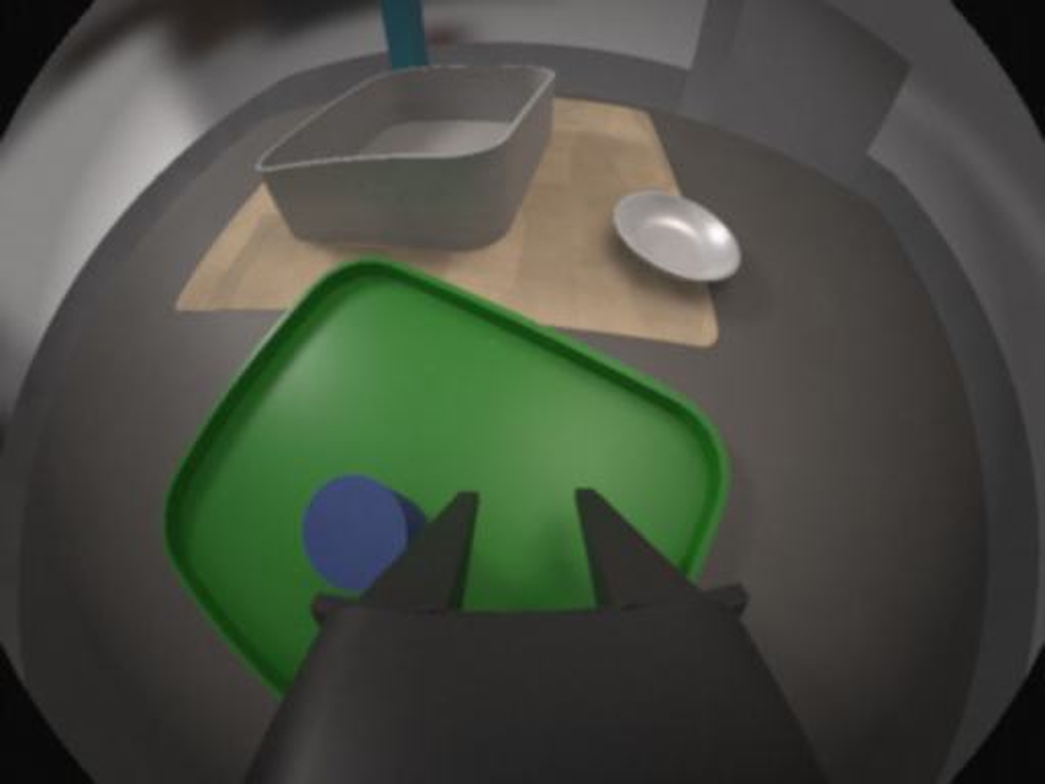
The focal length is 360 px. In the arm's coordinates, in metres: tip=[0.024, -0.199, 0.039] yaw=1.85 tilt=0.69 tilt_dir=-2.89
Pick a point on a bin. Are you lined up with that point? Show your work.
Bin: at (417, 186)
Where the gripper would land if lowered vertically: (525, 504)
Error right in the picture: about -0.056 m
Error up in the picture: about 0.157 m
Picture right, in the arm's axes = (cos(yaw), sin(yaw)) = (cos(1.85), sin(1.85)) = (-0.276, 0.961)
Picture up, in the arm's axes = (-sin(yaw), cos(yaw)) = (-0.961, -0.276)
Move = error right * picture right + error up * picture up = -0.056 * (-0.276, 0.961) + 0.157 * (-0.961, -0.276) = (-0.135, -0.097) m
Target = tip + move = (0.024, -0.199) + (-0.135, -0.097) = (-0.111, -0.296) m
Distance to move = sqrt((-0.135)^2 + (-0.097)^2) = 0.166 m
Lined up (within 0.02 m)? 0.166 >= 0.02, so no
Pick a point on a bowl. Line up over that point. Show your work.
Bowl: at (676, 237)
Where the gripper would land if lowered vertically: (525, 504)
Error right in the picture: about 0.110 m
Error up in the picture: about 0.169 m
Picture right, in the arm's axes = (cos(yaw), sin(yaw)) = (cos(1.85), sin(1.85)) = (-0.276, 0.961)
Picture up, in the arm's axes = (-sin(yaw), cos(yaw)) = (-0.961, -0.276)
Move = error right * picture right + error up * picture up = 0.110 * (-0.276, 0.961) + 0.169 * (-0.961, -0.276) = (-0.193, 0.059) m
Target = tip + move = (0.024, -0.199) + (-0.193, 0.059) = (-0.169, -0.140) m
Distance to move = sqrt((-0.193)^2 + 0.059^2) = 0.202 m
Lined up to begin with (within 0.02 m)? 0.202 >= 0.02, so no
